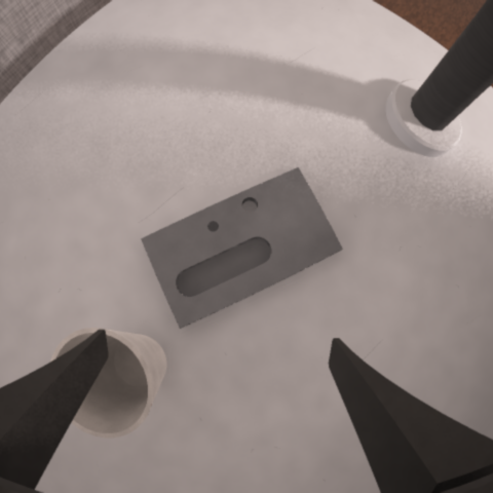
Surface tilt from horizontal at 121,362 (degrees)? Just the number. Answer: 0
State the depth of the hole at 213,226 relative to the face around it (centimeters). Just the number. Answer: 0.4
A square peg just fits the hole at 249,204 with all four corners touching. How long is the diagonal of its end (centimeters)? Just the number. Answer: 1.3
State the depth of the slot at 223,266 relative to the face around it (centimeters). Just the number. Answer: 0.8
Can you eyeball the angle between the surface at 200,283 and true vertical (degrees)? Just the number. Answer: 90
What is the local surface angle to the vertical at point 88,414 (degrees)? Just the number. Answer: 7
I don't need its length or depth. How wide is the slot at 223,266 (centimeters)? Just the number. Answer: 2.3
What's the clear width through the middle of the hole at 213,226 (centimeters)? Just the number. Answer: 0.9
